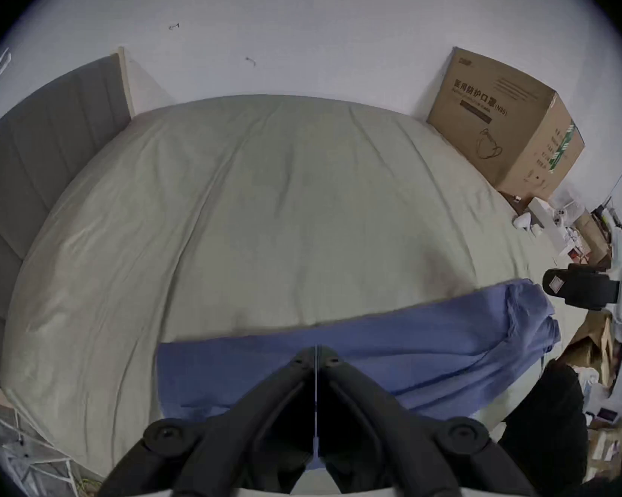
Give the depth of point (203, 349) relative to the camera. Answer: approx. 18.9 cm
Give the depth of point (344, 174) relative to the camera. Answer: approx. 42.0 cm
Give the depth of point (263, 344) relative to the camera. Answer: approx. 20.3 cm
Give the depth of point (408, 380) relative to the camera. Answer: approx. 18.6 cm
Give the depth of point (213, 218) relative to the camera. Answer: approx. 30.3 cm
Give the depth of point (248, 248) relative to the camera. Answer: approx. 27.9 cm
